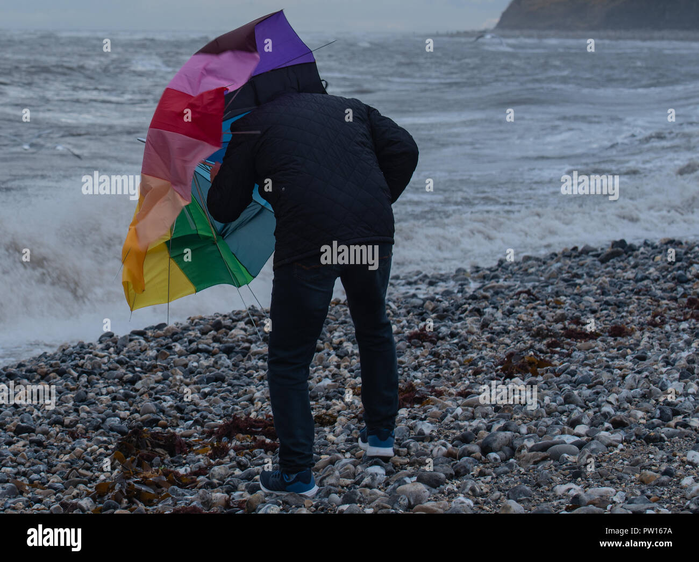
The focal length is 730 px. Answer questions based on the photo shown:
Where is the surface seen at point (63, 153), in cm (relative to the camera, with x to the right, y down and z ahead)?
(-727, -324, 1859)

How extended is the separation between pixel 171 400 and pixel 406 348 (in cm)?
225

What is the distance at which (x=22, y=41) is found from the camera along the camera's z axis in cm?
4225

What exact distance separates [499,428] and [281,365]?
1.62 meters

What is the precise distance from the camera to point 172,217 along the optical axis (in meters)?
3.91

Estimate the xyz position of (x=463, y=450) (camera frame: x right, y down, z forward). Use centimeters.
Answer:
(67, 100, 432)

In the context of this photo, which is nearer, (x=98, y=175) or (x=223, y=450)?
(x=223, y=450)

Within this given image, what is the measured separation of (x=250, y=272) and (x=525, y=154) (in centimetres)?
1781

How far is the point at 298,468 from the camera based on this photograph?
3846mm

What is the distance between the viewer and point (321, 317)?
12.1ft

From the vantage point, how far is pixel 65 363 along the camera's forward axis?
22.5 ft

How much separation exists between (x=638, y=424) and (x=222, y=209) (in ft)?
9.17

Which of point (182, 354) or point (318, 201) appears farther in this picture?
point (182, 354)

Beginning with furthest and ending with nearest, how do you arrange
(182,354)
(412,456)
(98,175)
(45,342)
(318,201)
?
(98,175) > (45,342) > (182,354) > (412,456) > (318,201)

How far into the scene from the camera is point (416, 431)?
15.5 ft

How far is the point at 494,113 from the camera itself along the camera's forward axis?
28.5 meters

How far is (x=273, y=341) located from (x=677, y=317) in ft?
16.0

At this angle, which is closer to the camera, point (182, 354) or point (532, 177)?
point (182, 354)

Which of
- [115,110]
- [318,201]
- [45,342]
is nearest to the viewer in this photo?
[318,201]

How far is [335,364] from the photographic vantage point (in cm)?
655

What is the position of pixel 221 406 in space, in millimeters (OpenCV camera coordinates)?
(-998, 975, 5688)

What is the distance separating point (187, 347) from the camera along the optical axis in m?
7.27

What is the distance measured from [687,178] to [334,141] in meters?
14.3
